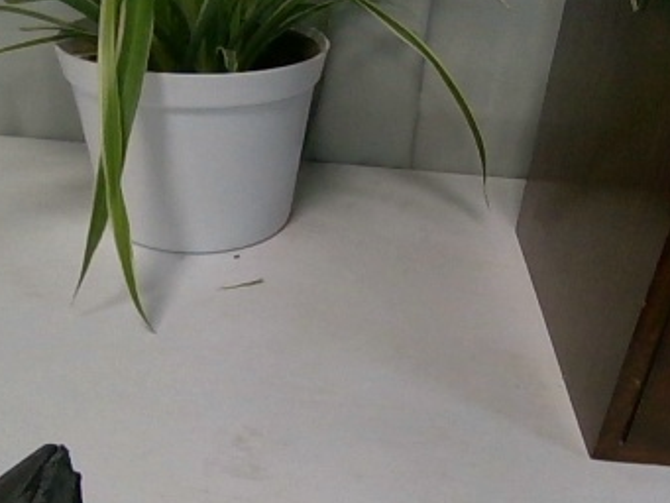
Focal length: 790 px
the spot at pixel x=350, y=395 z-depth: 43.1 cm
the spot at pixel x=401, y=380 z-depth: 44.7 cm
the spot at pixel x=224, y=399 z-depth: 42.3 cm
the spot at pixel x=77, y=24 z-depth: 55.7 cm
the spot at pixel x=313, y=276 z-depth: 54.7 cm
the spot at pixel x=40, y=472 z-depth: 8.6 cm
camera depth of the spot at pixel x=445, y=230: 62.0 cm
